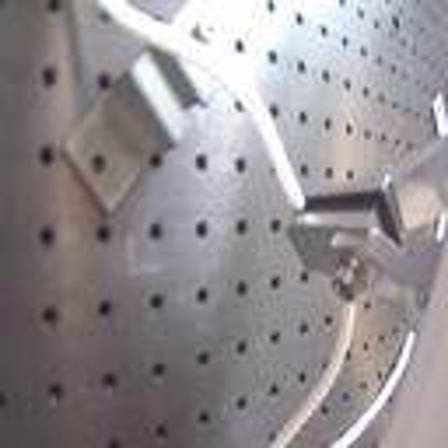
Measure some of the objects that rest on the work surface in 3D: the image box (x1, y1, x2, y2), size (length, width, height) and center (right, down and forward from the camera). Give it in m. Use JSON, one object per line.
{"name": "silver metal bracket", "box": [63, 49, 217, 214], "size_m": [0.052, 0.029, 0.028], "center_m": [-0.034, -0.030, 0.141]}

